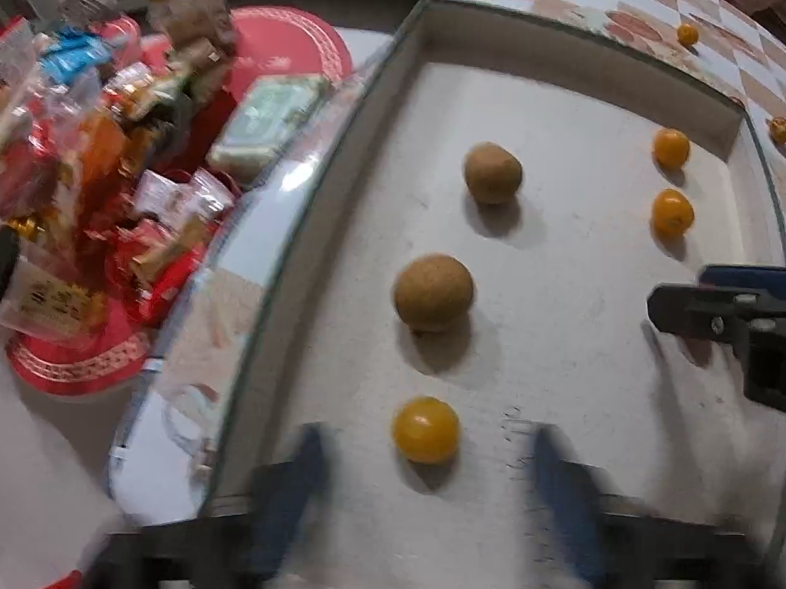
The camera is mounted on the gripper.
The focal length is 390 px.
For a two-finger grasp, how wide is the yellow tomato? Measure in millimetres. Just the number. 21
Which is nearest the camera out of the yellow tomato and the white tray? yellow tomato
